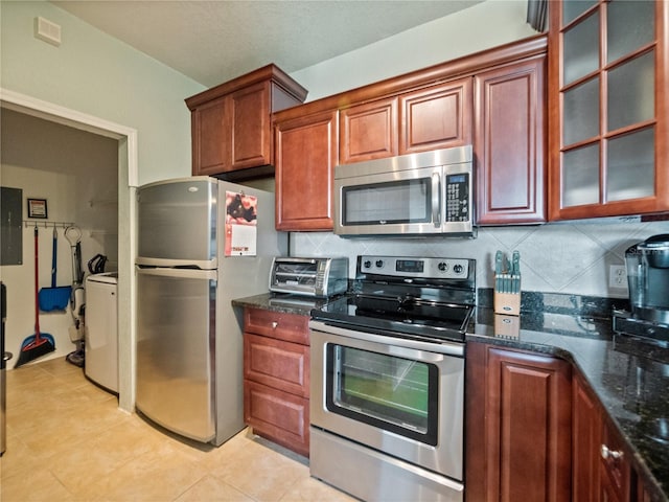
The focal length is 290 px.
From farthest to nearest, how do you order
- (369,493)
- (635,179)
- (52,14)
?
(52,14) → (369,493) → (635,179)

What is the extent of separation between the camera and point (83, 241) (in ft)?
11.5

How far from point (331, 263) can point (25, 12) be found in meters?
2.25

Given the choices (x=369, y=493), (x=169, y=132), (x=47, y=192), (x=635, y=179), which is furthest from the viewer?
(x=47, y=192)

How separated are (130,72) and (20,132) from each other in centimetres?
188

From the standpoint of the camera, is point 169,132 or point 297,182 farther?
point 169,132

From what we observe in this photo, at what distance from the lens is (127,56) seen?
2.11 meters

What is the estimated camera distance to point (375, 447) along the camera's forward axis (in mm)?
1398

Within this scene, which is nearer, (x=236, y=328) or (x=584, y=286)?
(x=584, y=286)

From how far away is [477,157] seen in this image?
1475 millimetres

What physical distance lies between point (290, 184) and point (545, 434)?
6.00 ft

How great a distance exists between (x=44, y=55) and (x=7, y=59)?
18 centimetres

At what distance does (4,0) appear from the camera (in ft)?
5.20

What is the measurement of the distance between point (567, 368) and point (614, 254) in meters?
0.78

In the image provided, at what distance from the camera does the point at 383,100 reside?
1713 millimetres

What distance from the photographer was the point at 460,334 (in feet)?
3.92

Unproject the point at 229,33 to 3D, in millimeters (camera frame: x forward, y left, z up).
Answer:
(1995, 715, 1476)

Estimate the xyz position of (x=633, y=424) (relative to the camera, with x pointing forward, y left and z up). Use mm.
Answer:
(599, -611, -353)

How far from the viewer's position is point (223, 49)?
7.08 ft

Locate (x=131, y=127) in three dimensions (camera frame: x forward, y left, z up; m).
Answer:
(2.12, 1.47, 0.90)

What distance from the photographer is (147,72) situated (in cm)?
224

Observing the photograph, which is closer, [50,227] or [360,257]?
[360,257]

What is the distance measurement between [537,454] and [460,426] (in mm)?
267
